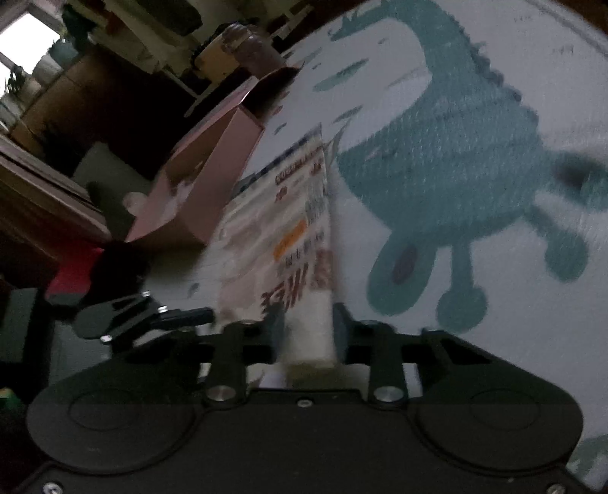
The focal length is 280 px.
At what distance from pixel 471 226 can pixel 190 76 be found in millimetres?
1292

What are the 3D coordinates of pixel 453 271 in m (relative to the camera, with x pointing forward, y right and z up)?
(0.151, 0.088, -0.015)

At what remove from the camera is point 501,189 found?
159 millimetres

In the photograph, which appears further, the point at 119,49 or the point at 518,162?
the point at 119,49

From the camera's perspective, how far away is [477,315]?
0.13m

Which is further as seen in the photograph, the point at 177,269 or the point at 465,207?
the point at 177,269

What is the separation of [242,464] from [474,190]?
0.667ft

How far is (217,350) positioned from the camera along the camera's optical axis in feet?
0.25

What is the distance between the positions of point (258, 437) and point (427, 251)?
0.517 feet

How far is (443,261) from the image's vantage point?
159mm

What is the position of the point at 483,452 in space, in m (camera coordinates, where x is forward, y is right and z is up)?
(0.033, 0.032, -0.037)

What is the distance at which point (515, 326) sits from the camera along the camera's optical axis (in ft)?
0.36

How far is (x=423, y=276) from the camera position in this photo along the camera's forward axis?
16.2 centimetres

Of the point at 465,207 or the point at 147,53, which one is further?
the point at 147,53

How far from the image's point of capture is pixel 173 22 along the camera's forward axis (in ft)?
2.47

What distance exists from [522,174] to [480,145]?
5.0 centimetres

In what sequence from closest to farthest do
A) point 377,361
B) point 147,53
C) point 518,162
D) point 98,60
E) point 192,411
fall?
point 192,411, point 377,361, point 518,162, point 147,53, point 98,60

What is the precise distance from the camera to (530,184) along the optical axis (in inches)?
5.73

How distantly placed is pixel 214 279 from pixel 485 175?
27.0cm

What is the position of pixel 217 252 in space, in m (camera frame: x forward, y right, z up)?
(0.318, -0.102, -0.007)

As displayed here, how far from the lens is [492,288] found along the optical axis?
0.428ft

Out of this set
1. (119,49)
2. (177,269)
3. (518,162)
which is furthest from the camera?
(119,49)
